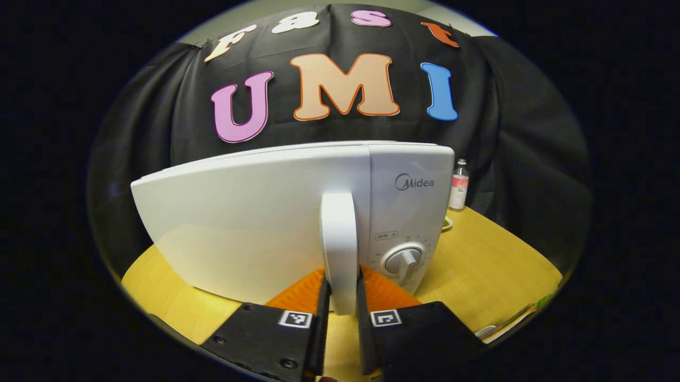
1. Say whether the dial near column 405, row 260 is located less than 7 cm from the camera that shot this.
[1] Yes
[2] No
[2] No
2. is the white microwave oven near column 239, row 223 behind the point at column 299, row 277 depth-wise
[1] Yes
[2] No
[2] No
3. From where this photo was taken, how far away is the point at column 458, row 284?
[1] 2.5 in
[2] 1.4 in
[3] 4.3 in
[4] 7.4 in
[4] 7.4 in
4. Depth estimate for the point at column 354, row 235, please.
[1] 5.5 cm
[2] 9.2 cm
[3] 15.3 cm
[2] 9.2 cm
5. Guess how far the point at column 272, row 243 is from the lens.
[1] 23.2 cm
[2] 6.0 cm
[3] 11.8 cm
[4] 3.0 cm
[3] 11.8 cm
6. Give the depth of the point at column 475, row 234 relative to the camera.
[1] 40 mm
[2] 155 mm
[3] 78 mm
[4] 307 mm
[4] 307 mm
